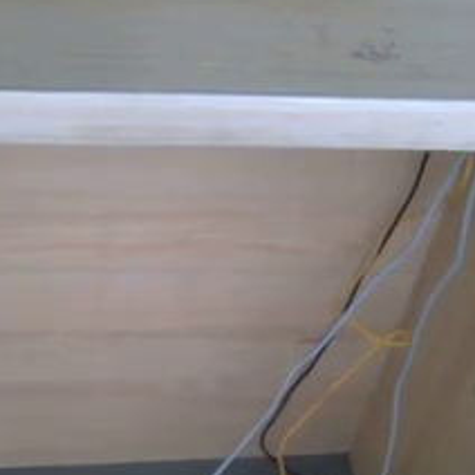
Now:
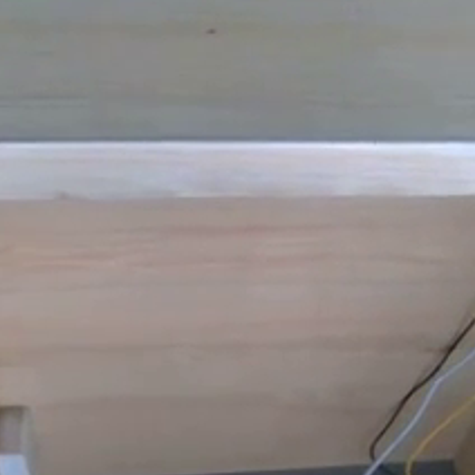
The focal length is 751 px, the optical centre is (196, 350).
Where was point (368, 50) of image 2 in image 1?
out of view
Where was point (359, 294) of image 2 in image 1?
[221, 284]
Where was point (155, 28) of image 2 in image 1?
out of view
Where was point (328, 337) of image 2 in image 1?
[197, 326]
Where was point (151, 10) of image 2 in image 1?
out of view
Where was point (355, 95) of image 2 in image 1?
out of view
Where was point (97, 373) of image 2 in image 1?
out of view
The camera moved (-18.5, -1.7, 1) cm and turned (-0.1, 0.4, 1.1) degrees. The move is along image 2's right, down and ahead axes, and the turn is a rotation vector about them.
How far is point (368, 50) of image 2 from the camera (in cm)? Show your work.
Same point in image 1: out of view, so can't triangulate
Depth ≈ 22.5 cm
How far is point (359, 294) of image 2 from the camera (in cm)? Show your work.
Same point in image 1: (221, 284)
Lens distortion: small
With the camera's turn undone = (221, 284) rotated by (0.1, -0.4, -1.1) degrees = (214, 282)
Parallax in x = 214 - 359 = -145 px
Pixels from centre = 214 - 196 = 18 px
Depth = (focal length × move right - pixels from centre × move ahead) / parallax = (751 × (-18.5) - 18 × 1) / (-145) = (-13893.5 - 18) / (-145) = -13911.5 / (-145) = 95.9 cm
